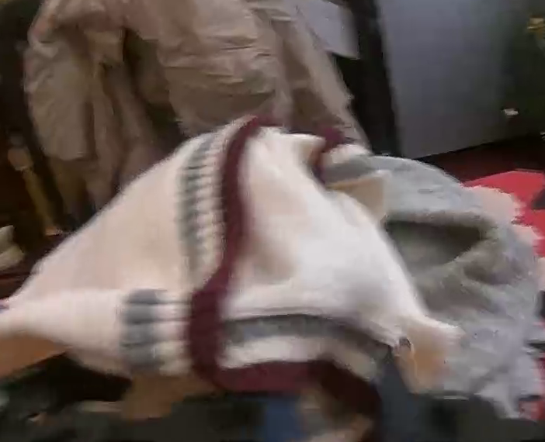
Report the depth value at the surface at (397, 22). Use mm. Relative to the camera, the surface at (397, 22) sits at a depth of 1285 millimetres.
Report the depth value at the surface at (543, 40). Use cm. The surface at (543, 40) appears at a camera distance of 113.3 centimetres.
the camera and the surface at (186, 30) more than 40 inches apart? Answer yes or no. no
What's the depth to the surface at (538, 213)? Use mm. The surface at (538, 213) has a depth from the camera of 304 millimetres.
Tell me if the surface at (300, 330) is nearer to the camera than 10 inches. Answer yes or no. yes
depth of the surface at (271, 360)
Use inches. Relative to the camera, the surface at (271, 360) sits at a depth of 4.6 inches.
